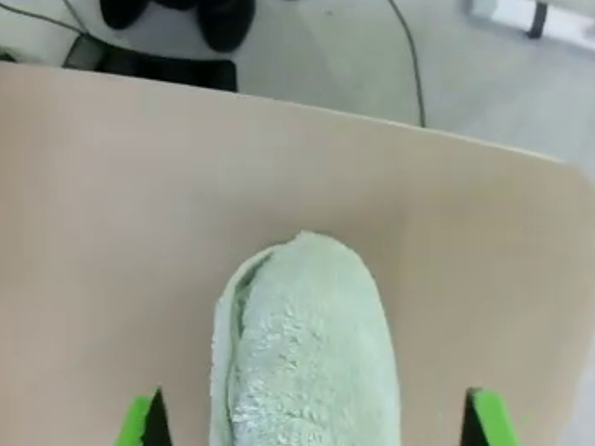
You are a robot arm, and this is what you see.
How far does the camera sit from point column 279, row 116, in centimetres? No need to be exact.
28 centimetres from the camera.
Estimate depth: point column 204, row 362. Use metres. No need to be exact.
Point column 204, row 362 sits about 0.31 metres away.
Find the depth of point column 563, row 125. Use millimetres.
Roughly 1153 millimetres.
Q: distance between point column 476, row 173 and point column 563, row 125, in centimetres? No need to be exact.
Looks like 99 centimetres.
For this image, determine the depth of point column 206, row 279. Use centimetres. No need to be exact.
Somewhere near 30 centimetres.
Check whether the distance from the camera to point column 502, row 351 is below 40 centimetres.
yes
